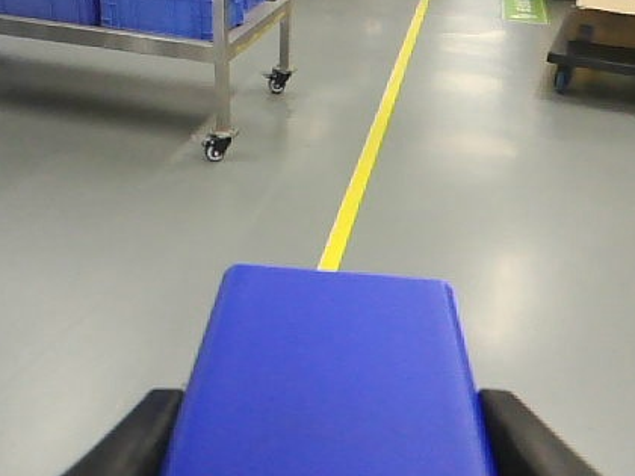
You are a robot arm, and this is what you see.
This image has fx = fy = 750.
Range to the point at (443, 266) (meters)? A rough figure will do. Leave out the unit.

2.06

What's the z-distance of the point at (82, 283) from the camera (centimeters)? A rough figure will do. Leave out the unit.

190

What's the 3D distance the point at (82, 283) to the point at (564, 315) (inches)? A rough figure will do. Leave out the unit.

48

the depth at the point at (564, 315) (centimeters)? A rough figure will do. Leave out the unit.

190

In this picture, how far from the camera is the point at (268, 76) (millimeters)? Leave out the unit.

3188

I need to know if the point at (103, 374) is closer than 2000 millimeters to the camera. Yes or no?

yes

